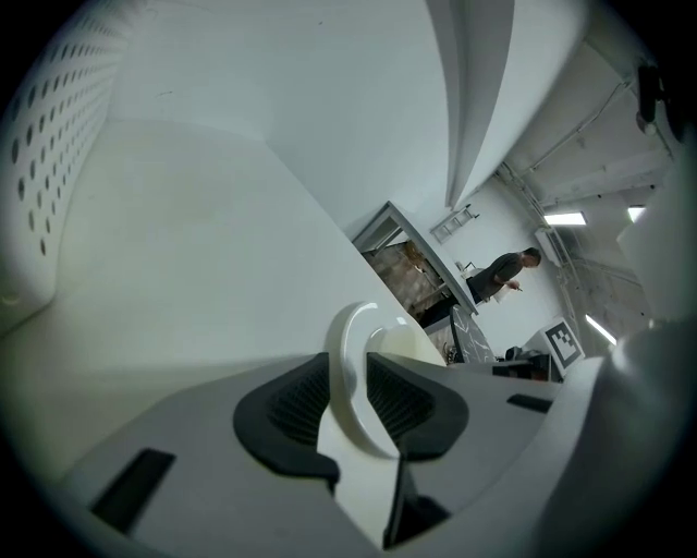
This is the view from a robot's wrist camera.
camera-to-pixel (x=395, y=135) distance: 0.52 m
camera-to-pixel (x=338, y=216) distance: 0.83 m
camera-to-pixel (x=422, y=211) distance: 2.06 m
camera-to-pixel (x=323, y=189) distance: 0.58 m
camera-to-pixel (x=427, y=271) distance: 3.45 m
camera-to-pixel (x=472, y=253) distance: 3.74 m
